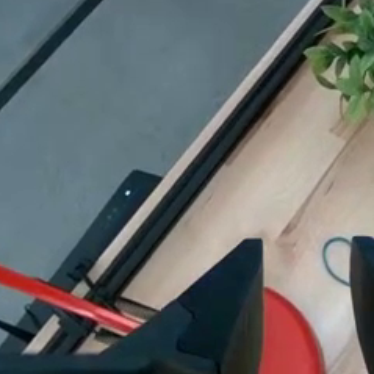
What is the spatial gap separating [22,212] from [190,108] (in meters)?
0.635

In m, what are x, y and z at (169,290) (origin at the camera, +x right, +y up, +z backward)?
(-0.014, -0.097, -0.488)

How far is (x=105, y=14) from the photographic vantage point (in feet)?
6.554

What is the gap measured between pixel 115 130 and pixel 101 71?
0.272m

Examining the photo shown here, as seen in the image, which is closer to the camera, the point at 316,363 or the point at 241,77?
the point at 316,363

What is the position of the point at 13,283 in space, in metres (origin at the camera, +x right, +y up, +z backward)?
(-0.105, -0.059, -0.333)

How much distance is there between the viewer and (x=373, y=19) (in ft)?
1.200

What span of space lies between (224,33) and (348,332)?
149.2 cm

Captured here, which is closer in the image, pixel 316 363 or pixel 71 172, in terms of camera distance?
pixel 316 363

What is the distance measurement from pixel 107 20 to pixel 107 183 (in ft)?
2.296

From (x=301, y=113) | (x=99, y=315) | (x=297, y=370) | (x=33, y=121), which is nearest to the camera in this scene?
(x=99, y=315)

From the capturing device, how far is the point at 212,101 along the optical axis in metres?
1.652

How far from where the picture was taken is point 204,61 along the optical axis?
1731mm

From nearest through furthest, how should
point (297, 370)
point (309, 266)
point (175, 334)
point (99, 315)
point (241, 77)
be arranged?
1. point (175, 334)
2. point (99, 315)
3. point (297, 370)
4. point (309, 266)
5. point (241, 77)

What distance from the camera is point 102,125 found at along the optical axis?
176.4 cm

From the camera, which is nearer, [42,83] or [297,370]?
[297,370]

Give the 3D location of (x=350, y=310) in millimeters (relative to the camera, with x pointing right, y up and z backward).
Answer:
(139, -106, -420)

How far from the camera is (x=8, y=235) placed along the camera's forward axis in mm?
1715

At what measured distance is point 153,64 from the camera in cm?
180.3

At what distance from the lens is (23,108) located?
6.330 ft

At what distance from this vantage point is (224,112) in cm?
53.7

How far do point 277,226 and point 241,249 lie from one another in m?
0.384

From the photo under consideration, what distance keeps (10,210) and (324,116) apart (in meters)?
1.444
